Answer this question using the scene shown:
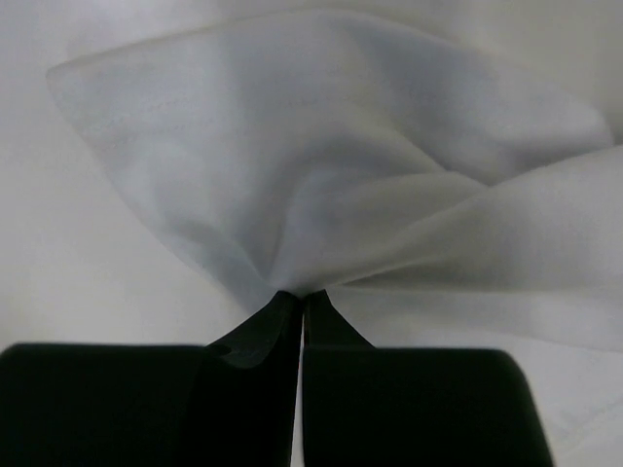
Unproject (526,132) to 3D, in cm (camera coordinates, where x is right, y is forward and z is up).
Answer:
(6.1, 11.3, 2.9)

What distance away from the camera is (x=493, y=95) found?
0.108m

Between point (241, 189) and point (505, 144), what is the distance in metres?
0.084

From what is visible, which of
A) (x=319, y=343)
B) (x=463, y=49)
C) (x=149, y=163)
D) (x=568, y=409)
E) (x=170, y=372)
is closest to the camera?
(x=170, y=372)

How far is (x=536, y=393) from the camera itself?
7.46 inches

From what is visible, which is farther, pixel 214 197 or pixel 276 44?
pixel 214 197

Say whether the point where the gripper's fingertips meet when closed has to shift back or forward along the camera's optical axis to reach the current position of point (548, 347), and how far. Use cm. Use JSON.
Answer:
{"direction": "forward", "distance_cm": 2.0}

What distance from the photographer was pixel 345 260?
0.432ft

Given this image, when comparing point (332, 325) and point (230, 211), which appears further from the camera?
point (230, 211)

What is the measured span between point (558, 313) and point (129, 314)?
0.584ft

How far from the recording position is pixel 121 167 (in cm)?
12.3

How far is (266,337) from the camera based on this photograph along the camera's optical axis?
8.3 centimetres

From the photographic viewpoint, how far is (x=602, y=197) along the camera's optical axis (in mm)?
124

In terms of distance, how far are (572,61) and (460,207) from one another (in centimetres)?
5.0

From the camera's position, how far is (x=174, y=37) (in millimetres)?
101

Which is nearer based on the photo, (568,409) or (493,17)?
(493,17)

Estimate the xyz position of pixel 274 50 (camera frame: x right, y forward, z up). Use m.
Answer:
(-0.012, 0.103, 0.049)

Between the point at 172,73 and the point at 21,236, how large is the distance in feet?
0.293

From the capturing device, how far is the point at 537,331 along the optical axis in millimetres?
160

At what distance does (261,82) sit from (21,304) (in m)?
0.142

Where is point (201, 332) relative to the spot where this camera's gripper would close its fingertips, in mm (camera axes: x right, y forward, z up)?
(-47, 19, -26)

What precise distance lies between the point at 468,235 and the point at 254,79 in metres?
0.085

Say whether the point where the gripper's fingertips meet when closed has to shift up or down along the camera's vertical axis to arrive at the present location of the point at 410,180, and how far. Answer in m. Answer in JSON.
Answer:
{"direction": "up", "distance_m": 0.035}

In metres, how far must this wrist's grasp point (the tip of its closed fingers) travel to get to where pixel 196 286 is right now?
0.044

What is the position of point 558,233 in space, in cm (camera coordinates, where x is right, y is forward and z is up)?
(8.1, 12.9, -0.1)

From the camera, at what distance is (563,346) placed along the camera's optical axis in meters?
0.169

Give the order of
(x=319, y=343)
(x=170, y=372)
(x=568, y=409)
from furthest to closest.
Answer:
(x=568, y=409), (x=319, y=343), (x=170, y=372)
